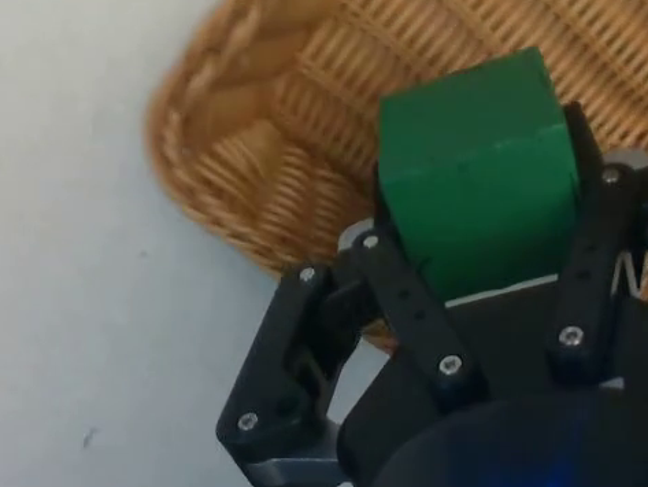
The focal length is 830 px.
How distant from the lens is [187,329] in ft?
1.307

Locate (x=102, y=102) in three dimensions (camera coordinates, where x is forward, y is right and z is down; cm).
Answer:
(34.6, -8.9, -5.6)

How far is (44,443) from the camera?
435 millimetres

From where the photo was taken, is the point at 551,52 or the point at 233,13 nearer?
the point at 233,13

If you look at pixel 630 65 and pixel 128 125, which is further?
pixel 128 125

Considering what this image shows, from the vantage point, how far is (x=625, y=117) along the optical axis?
32.3 centimetres

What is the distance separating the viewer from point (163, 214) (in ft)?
1.211

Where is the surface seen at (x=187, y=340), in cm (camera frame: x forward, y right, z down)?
(40.2, -6.5, 4.7)

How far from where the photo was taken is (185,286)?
38.7 centimetres

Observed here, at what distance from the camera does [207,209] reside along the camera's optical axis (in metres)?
0.295

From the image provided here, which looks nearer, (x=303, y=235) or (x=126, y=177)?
(x=303, y=235)

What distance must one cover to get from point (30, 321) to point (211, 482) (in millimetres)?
128

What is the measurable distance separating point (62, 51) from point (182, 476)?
0.227 meters

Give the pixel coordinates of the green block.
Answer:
(480,179)

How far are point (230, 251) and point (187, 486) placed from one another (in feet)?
0.487

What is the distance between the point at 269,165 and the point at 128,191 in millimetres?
76

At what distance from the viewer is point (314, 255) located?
311mm

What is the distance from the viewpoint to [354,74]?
0.322 meters
